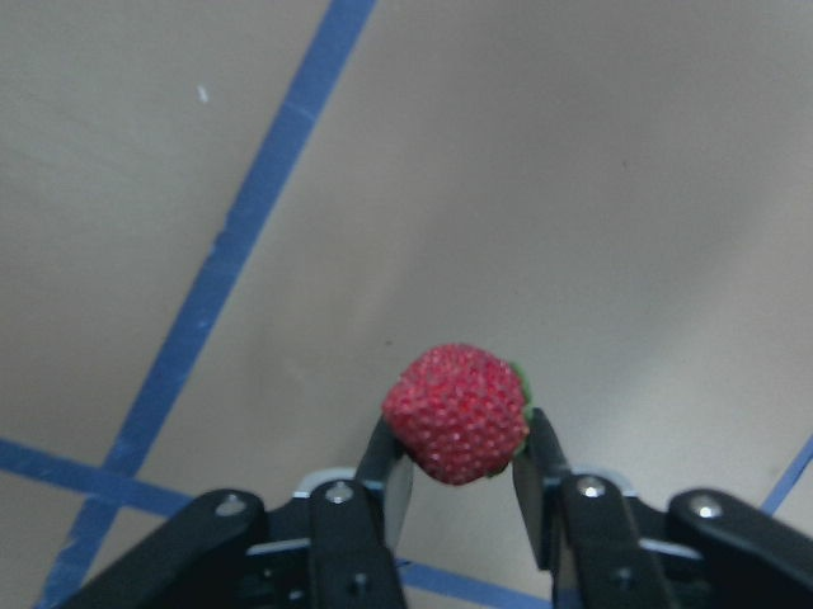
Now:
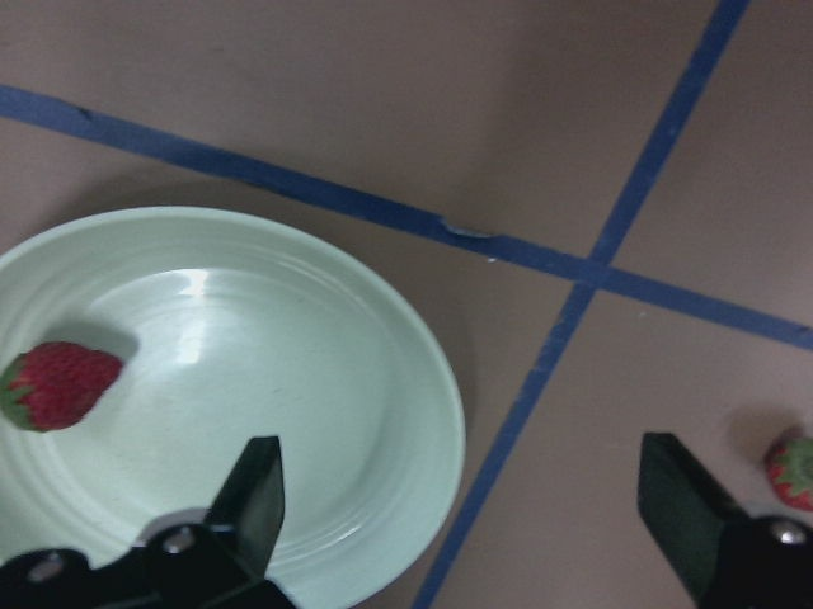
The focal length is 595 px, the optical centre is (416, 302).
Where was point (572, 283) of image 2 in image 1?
[82, 497]
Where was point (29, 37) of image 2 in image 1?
out of view
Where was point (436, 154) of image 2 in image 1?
out of view
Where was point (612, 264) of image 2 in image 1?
[140, 477]
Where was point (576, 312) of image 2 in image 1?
[93, 534]
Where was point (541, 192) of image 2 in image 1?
[24, 379]
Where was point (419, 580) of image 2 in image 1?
out of view
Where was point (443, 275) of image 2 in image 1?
out of view
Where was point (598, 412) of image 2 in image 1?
out of view
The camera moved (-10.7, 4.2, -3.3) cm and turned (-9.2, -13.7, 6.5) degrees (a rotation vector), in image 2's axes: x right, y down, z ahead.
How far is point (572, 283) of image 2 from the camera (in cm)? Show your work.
Same point in image 1: (82, 497)
Lens distortion: small
With the camera's turn undone = (82, 497) rotated by (9.2, 13.7, -6.5) degrees = (274, 407)
Parallax in x = 274 - 572 = -298 px
Pixels from centre = 274 - 416 = -142 px
Depth = (focal length * move right - pixels from centre * move ahead) / parallax = (595 * (-10.7) - (-142) * (-3.3)) / (-298) = (-6366.5 - 468.6) / (-298) = -6835.1 / (-298) = 22.9 cm
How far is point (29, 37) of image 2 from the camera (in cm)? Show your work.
Same point in image 1: out of view, so can't triangulate
Depth ≈ 17.9 cm
